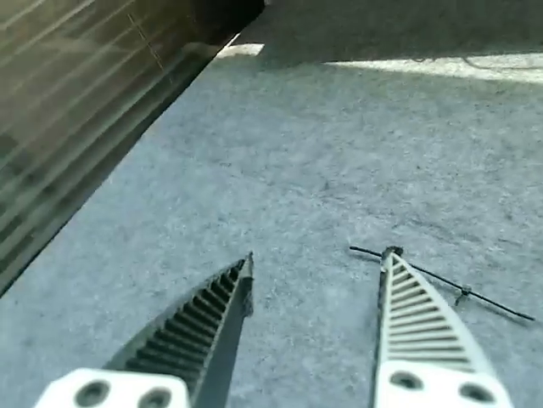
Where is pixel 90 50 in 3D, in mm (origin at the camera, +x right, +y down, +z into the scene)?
(-209, -178, 446)

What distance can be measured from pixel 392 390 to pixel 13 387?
1.163ft

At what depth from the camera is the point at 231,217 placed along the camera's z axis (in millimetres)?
328

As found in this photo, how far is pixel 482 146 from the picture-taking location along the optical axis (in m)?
0.276

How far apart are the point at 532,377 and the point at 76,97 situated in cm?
49.3

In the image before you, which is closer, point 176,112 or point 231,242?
point 231,242

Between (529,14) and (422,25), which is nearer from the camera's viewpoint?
(529,14)

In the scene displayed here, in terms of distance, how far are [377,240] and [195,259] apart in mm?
147

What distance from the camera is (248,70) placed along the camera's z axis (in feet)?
1.506

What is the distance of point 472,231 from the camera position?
0.792 feet

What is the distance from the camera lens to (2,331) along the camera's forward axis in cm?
35.5

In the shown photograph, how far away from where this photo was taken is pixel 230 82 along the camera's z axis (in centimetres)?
45.6

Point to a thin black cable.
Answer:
[440,277]

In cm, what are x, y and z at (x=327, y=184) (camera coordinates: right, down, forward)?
(4.5, -1.5, 30.8)

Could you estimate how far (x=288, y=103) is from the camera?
39.2 cm

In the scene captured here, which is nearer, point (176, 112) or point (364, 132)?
point (364, 132)

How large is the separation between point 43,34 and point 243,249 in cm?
32.8

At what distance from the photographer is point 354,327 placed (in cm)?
23.4
